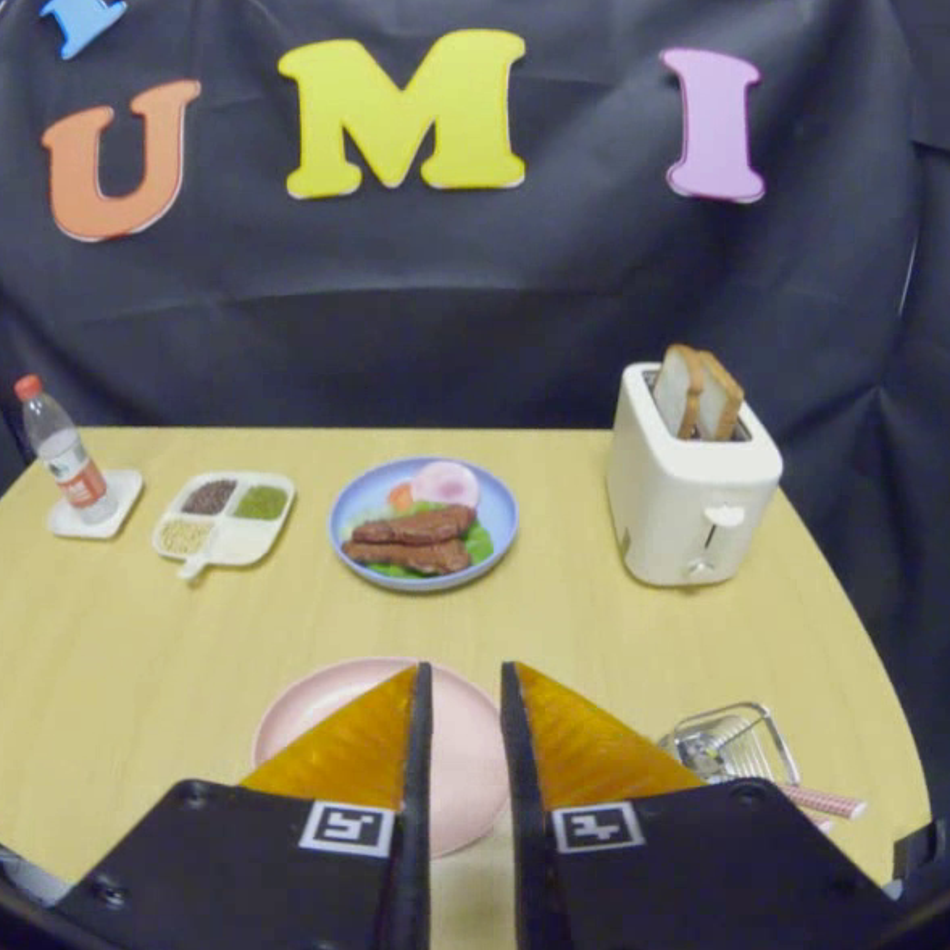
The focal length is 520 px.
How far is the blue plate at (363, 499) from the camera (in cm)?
55.3
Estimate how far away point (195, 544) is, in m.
0.496
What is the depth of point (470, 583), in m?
0.491
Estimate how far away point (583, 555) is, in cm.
52.3
